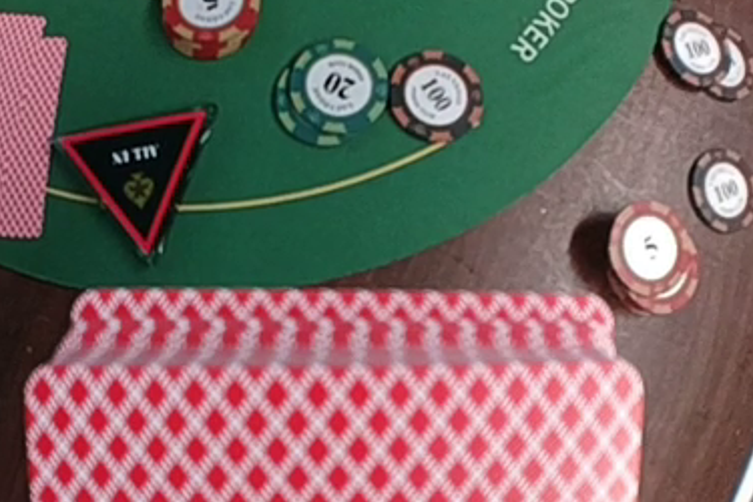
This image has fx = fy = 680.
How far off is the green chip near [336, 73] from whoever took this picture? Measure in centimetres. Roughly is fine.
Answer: 26 centimetres
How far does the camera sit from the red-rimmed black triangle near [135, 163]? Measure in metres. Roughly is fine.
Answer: 0.25 metres
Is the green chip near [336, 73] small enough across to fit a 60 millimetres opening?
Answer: Yes
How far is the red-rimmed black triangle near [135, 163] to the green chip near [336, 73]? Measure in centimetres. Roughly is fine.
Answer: 9 centimetres
